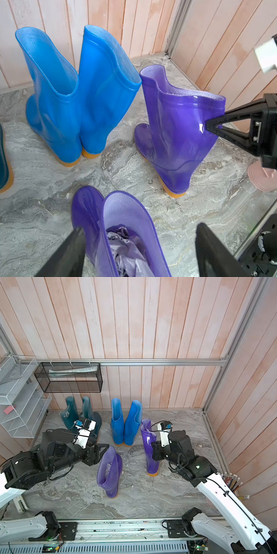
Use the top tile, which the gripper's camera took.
Q: In 3D, how far are the fingertips from the upright darker purple rubber boot near (177, 134)?
A: About 215 mm
